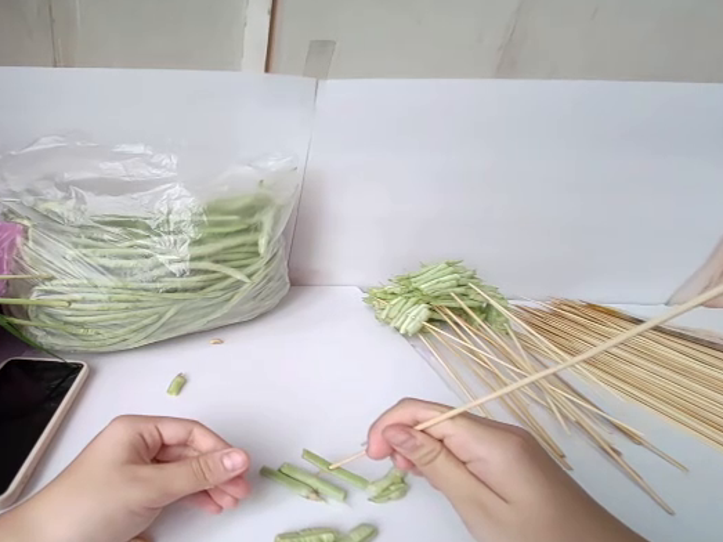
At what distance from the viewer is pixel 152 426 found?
0.222m

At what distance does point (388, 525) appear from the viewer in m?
0.286

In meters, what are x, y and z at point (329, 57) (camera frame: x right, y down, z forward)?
(-0.035, -0.337, 0.521)

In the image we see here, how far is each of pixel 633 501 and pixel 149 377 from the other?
1.130 feet

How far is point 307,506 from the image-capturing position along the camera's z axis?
0.278m

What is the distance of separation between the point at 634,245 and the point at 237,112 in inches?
22.88

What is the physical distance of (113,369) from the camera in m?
0.354

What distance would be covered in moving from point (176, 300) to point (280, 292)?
0.168 m

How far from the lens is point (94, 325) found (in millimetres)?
345

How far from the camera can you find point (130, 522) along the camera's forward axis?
7.10 inches

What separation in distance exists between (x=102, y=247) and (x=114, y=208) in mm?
57

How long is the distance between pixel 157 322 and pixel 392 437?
0.799 ft

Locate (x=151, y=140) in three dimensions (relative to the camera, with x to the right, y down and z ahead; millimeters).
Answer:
(-243, -215, 470)

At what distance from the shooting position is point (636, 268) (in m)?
0.783

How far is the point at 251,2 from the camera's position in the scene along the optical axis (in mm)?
453

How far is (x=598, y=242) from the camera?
2.464 feet

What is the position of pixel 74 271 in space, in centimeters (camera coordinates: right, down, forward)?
(-24.9, 0.4, 33.0)
